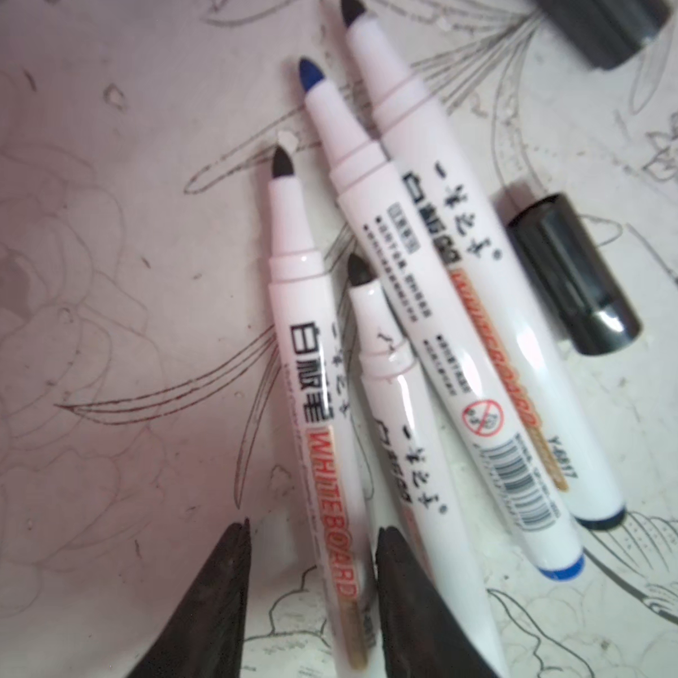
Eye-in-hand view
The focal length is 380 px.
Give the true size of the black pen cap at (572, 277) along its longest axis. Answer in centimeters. 3.7 cm
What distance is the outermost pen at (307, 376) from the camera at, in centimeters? 8.3 cm
